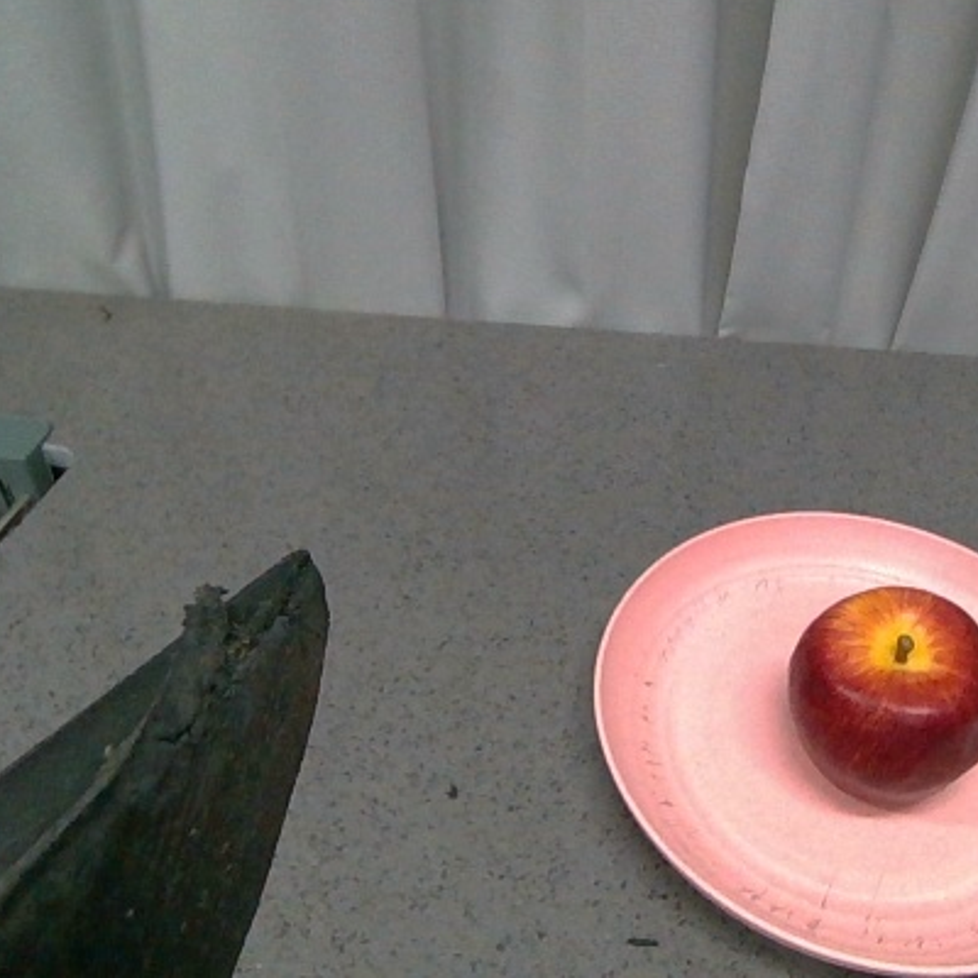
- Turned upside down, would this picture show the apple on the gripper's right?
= no
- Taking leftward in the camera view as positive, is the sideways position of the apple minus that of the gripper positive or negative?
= negative
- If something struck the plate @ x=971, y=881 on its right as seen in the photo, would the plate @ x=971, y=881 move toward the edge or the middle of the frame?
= the middle
